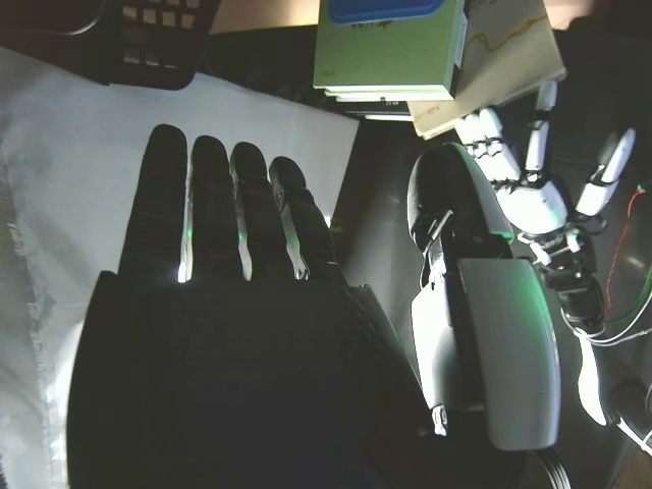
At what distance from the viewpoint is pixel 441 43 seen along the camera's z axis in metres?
0.240

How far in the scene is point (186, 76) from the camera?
22.7 centimetres
